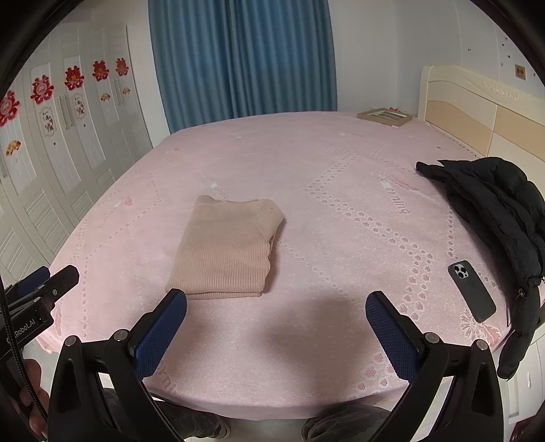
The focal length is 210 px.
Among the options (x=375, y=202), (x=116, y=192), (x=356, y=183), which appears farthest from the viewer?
(x=116, y=192)

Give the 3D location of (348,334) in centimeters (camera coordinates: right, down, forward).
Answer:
(11.1, 15.8, 28.4)

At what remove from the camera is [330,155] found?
77.5cm

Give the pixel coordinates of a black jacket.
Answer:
(494,211)

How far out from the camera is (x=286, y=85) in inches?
70.23

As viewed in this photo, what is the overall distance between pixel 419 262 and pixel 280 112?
211.3cm

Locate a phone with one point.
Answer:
[472,291]

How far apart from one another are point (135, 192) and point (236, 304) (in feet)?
2.373

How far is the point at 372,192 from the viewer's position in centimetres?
56.2

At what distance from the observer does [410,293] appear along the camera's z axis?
12.39 inches

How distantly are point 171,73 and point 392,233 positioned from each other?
2.504 meters

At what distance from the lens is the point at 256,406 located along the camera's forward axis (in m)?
0.214

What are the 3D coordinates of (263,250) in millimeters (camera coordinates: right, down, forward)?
(-22, 32, 357)

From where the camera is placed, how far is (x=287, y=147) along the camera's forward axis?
86.8cm

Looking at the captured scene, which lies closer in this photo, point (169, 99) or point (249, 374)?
point (249, 374)

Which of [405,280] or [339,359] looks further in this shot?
[405,280]

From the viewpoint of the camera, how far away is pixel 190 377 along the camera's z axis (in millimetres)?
244

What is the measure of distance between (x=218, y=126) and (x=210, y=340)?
1467mm

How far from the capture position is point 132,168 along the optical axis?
1.026 m
